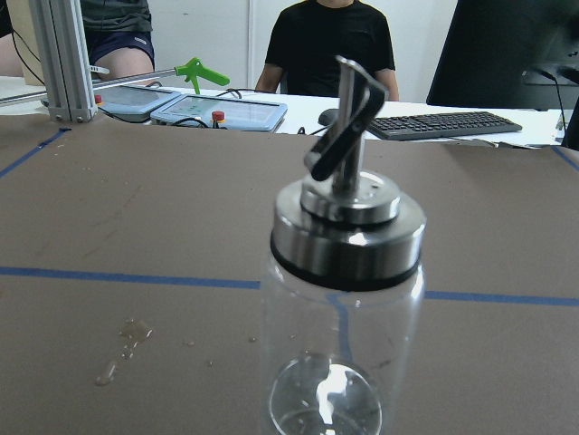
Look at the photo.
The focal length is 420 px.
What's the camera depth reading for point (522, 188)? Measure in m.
0.576 m
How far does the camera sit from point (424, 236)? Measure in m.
0.448 m
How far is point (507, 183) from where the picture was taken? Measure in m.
0.589 m
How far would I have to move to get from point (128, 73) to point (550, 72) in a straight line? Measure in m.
1.272 m
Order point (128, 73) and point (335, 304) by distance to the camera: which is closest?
Point (335, 304)
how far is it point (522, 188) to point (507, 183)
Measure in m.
0.020 m
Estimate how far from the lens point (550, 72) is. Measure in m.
0.803 m
